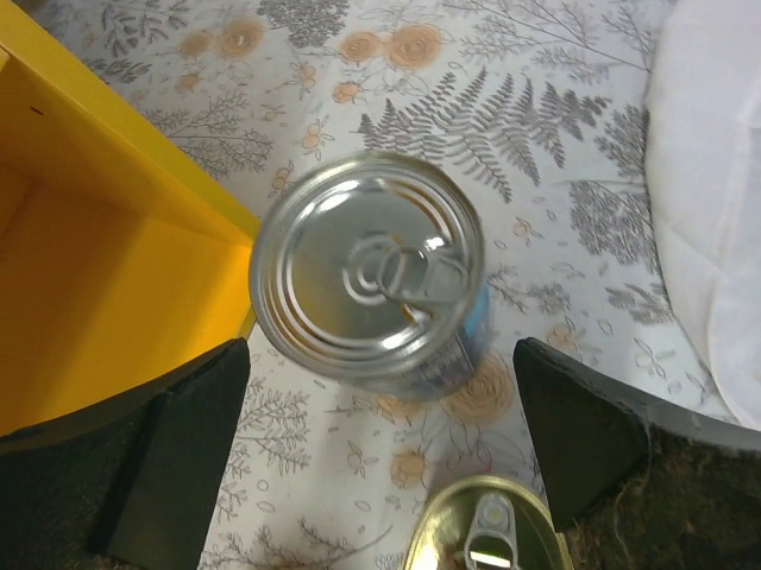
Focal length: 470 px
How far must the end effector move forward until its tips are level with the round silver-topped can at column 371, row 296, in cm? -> 2.1 cm
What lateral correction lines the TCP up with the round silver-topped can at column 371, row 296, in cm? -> left 0.4 cm
